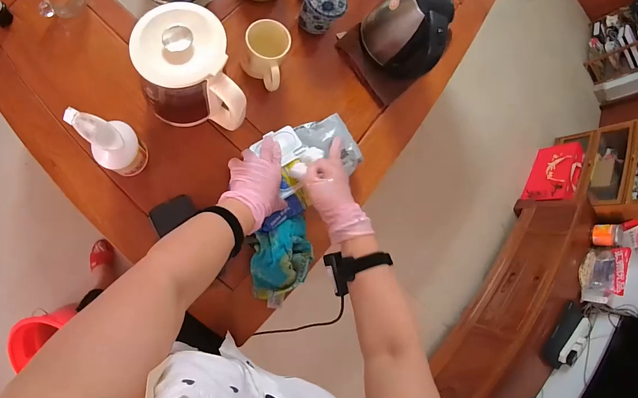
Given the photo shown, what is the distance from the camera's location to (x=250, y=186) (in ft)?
1.679

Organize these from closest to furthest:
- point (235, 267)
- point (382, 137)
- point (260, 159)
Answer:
point (260, 159) → point (235, 267) → point (382, 137)

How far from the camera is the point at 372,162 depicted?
0.707 m

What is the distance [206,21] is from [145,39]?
3.46 inches

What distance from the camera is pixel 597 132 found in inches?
62.53

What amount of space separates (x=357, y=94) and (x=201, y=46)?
389 mm

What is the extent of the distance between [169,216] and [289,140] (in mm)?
254

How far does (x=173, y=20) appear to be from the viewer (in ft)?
1.288

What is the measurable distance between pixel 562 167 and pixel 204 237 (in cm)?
187.3

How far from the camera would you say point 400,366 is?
384 mm

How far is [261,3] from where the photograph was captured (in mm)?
646

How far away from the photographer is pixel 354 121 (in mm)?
705

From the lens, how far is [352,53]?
2.317 feet

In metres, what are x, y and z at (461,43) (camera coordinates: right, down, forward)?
(0.399, -0.401, 0.823)

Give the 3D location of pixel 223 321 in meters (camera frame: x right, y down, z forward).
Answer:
(-0.173, 0.239, 0.621)

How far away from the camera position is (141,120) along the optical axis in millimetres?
572

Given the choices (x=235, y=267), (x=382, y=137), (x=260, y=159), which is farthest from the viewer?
(x=382, y=137)

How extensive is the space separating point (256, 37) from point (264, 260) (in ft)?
1.254

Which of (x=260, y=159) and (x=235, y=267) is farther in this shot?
(x=235, y=267)

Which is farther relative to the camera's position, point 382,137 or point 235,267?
point 382,137

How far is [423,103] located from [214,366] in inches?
27.17

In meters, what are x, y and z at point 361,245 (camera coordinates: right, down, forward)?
(0.062, 0.067, 0.496)
